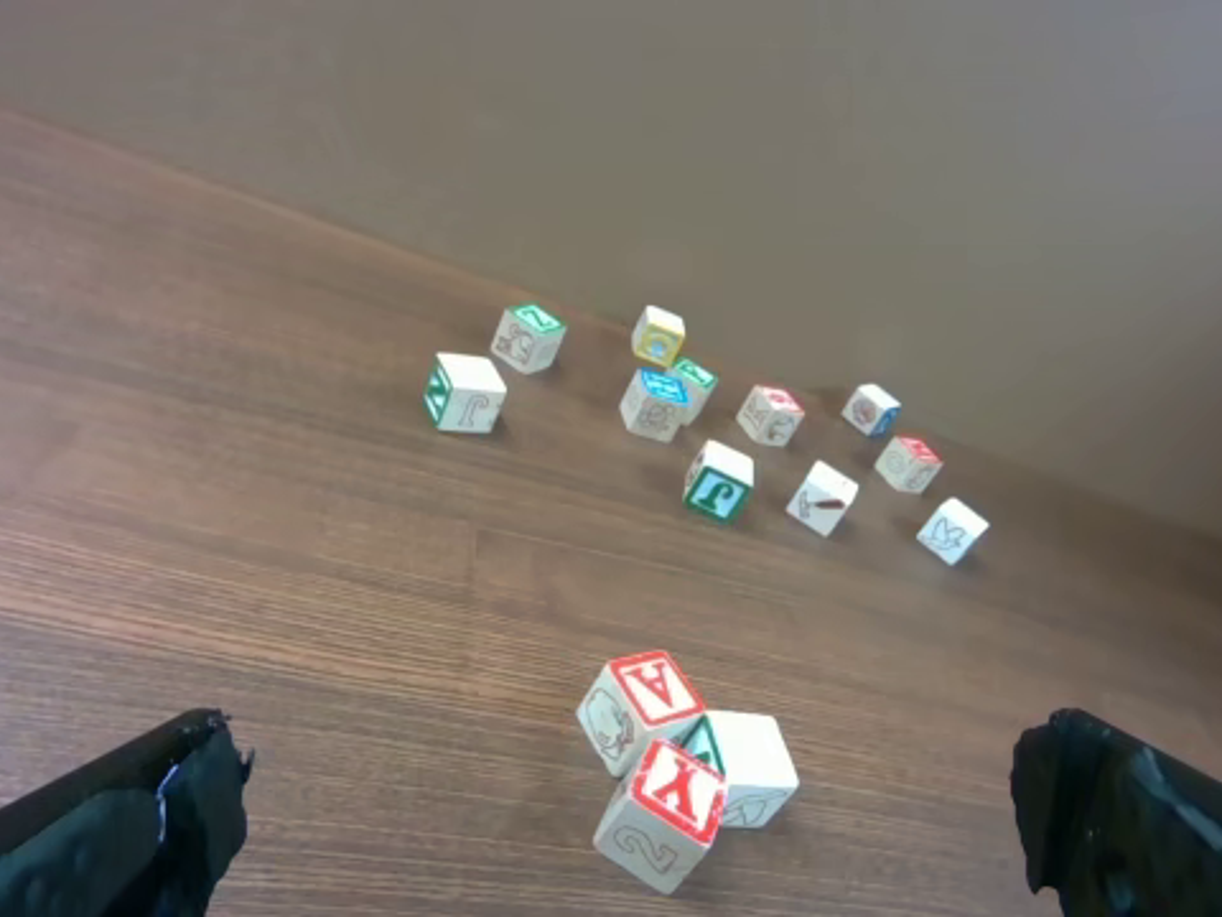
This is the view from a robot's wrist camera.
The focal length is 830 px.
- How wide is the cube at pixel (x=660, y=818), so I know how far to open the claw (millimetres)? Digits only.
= 33
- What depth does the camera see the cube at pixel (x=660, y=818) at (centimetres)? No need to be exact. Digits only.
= 25
